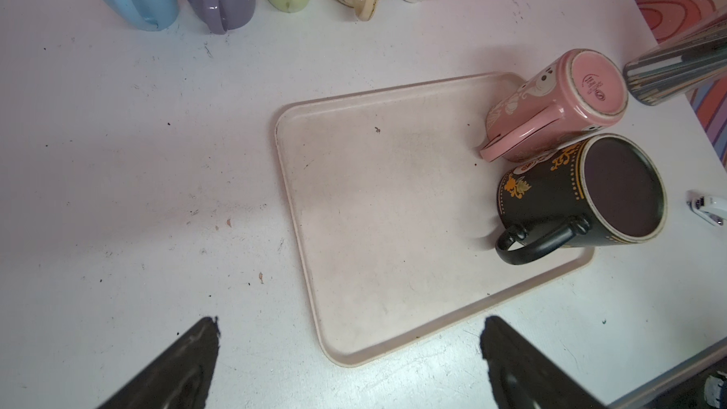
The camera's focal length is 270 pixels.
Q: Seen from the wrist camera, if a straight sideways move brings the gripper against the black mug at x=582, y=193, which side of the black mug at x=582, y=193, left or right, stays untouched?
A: right
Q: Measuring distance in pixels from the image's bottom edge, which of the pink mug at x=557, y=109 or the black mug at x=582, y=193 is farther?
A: the pink mug
